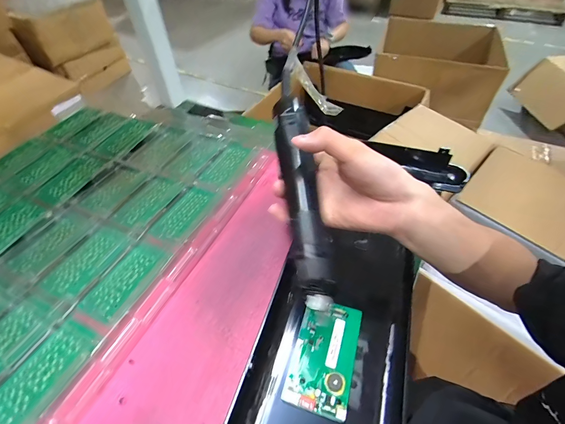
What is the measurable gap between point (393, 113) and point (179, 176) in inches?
43.04

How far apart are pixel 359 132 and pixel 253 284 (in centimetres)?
117.1

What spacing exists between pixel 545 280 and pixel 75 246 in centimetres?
55.7

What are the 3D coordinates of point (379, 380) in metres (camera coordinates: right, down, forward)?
(0.094, 0.163, 0.296)

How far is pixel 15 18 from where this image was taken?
173.6cm

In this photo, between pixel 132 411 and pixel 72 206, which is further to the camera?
pixel 72 206

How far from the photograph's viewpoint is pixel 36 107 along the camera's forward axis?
965 millimetres

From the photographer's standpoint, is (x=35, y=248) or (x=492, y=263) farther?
(x=35, y=248)

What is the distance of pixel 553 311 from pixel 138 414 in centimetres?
41.4

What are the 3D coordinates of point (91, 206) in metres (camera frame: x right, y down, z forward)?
(-0.286, -0.009, 0.457)

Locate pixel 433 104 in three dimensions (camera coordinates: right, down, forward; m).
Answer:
(0.761, -0.542, 1.543)

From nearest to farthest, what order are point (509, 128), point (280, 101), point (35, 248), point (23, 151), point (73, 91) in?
point (280, 101)
point (35, 248)
point (23, 151)
point (73, 91)
point (509, 128)

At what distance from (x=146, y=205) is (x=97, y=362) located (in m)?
0.219

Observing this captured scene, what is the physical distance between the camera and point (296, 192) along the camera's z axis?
0.288 meters

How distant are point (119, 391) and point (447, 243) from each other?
13.53 inches

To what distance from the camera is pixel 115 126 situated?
57.5 cm

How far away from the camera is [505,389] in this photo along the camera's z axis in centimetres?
58.7

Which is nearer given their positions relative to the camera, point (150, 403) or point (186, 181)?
point (150, 403)

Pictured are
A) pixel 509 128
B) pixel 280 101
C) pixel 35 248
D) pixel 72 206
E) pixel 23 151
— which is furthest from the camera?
pixel 509 128

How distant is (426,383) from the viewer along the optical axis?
19.18 inches

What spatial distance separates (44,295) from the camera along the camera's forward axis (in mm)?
362

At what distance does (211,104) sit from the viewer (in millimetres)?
2283

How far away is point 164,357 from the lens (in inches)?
12.60
